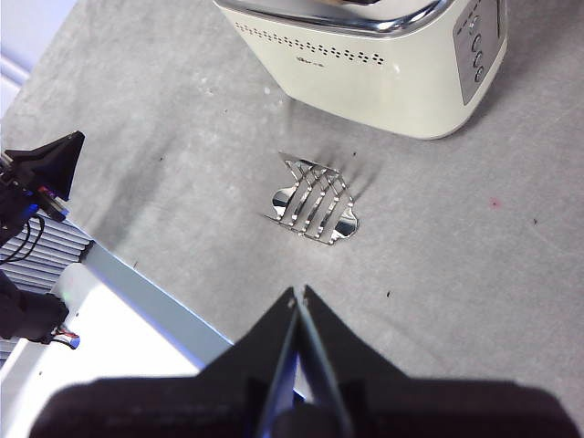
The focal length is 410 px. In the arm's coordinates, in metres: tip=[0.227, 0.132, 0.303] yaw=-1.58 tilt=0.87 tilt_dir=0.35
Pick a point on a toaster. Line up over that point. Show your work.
Toaster: at (383, 64)
Spot straight below the gripper: (420, 378)
Gap right in the image ≈ 0.014 m (measured parallel to the ground, though from here the point appears left of the landing spot)
Gap up in the image ≈ 0.222 m
Image right, in the arm's axes = (cos(yaw), sin(yaw)) = (cos(-1.58), sin(-1.58)) = (-0.009, -1.000)
Image up, in the arm's axes = (-sin(yaw), cos(yaw)) = (1.000, -0.009)
Move = gap right * image right + gap up * image up = 0.014 * (-0.009, -1.000) + 0.222 * (1.000, -0.009) = (0.222, -0.016) m
Goal = tip + move = (0.227, 0.132) + (0.222, -0.016) = (0.449, 0.116) m
Distance to move = sqrt(0.222^2 + (-0.016)^2) = 0.223 m
Lined up to begin with (within 0.02 m)? 0.223 >= 0.02, so no
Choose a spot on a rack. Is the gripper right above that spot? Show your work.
Rack: at (315, 195)
Spot straight below the gripper: (420, 378)
Gap right in the image ≈ -0.096 m
Gap up in the image ≈ 0.199 m
Image right, in the arm's axes = (cos(yaw), sin(yaw)) = (cos(-1.58), sin(-1.58)) = (-0.009, -1.000)
Image up, in the arm's axes = (-sin(yaw), cos(yaw)) = (1.000, -0.009)
Move = gap right * image right + gap up * image up = -0.096 * (-0.009, -1.000) + 0.199 * (1.000, -0.009) = (0.200, 0.094) m
Goal = tip + move = (0.227, 0.132) + (0.200, 0.094) = (0.427, 0.226) m
Distance to move = sqrt(0.200^2 + 0.094^2) = 0.221 m
Lined up (within 0.02 m)? 0.221 >= 0.02, so no
